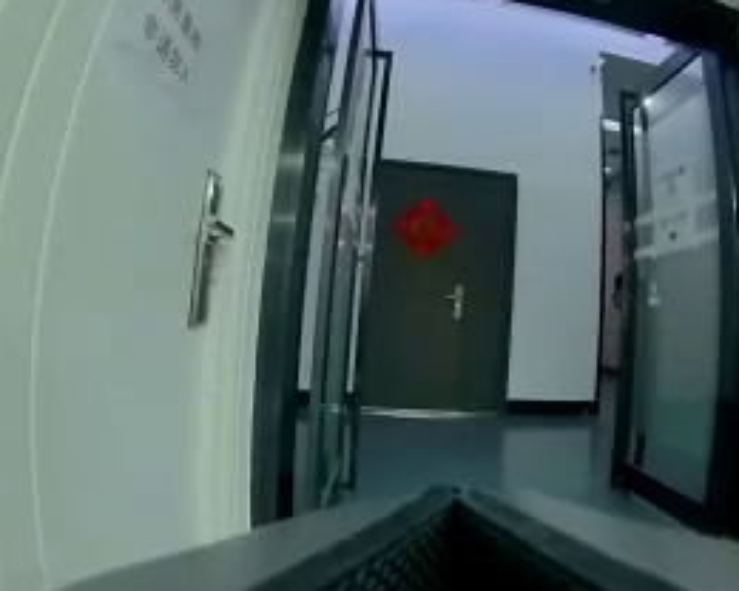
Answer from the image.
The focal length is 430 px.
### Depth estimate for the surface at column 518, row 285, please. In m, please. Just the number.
3.40

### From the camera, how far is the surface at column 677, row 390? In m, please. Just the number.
1.42

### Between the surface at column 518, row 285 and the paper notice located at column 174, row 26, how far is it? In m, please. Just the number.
3.23

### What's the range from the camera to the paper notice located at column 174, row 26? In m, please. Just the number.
0.59

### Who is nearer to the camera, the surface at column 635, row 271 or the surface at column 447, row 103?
surface at column 635, row 271

